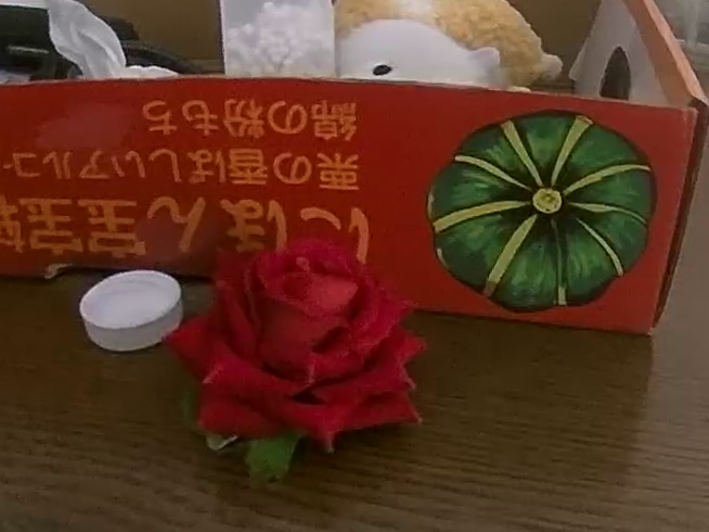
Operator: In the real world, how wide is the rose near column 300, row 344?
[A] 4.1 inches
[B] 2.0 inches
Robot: B
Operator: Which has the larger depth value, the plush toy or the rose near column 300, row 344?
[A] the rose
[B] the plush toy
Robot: B
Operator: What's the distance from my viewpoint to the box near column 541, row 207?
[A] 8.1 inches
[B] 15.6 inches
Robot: A
